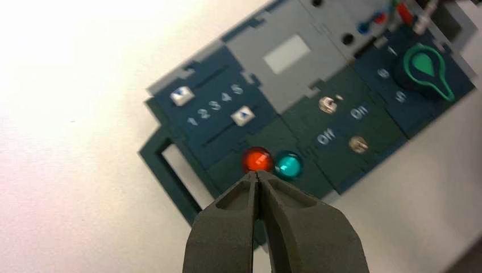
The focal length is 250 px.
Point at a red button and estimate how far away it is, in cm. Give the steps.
Position in the image: (257, 160)
Endpoints: (242, 160), (272, 158)
Apparent span = sqrt((272 - 242)**2 + (160 - 158)**2) = 30 px
Physical span ~ 3.1 cm
Distance from the camera = focal length * physical span / apparent span = 250 * 3.1 / 30 = 25.8 cm
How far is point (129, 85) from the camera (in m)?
0.319
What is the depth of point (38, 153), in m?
0.310
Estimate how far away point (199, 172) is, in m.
0.264
